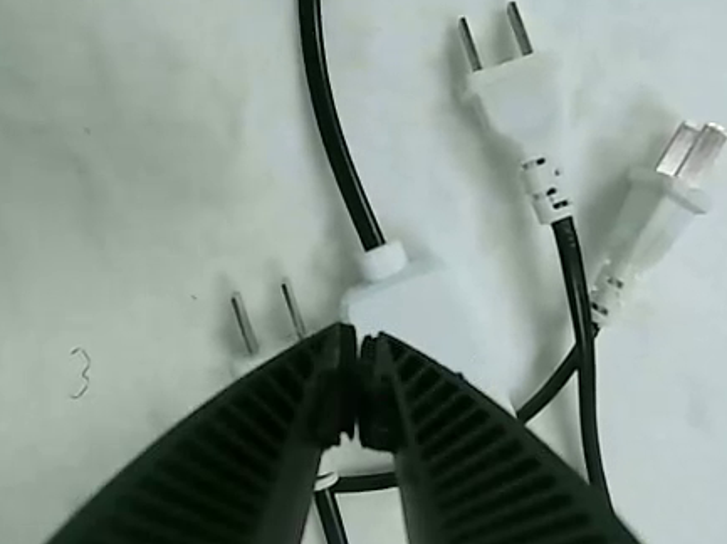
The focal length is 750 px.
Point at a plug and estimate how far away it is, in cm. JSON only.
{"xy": [665, 197], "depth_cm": 17.9}
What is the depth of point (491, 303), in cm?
19.7
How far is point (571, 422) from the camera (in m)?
0.204
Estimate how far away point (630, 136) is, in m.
0.194
